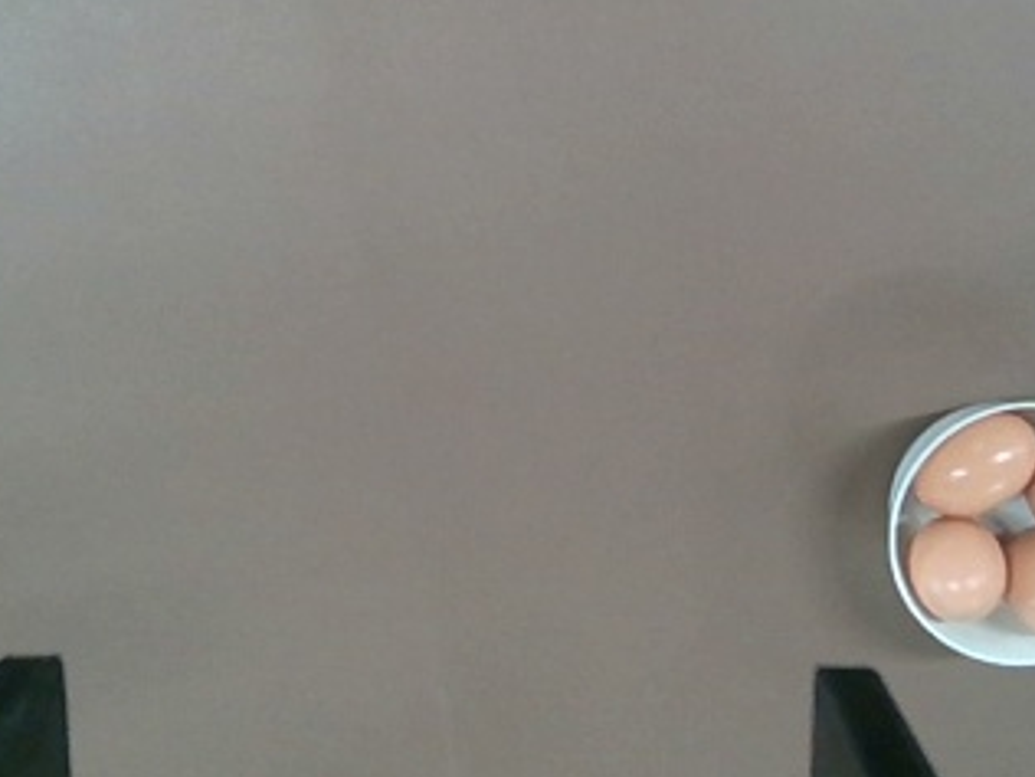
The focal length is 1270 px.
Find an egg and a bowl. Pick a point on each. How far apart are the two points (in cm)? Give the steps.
Egg: at (980, 463), depth ≈ 54.7 cm
Bowl: at (997, 637), depth ≈ 55.4 cm
Gap across the image ≈ 7.8 cm
Depth gap = 55.4 - 54.7 = 0.7 cm
Total distance = √(gap across the image² + depth gap²) = √(7.8² + 0.7²) = 7.8 cm
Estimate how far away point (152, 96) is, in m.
0.577
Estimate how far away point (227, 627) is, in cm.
60.6
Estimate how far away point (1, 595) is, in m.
0.607
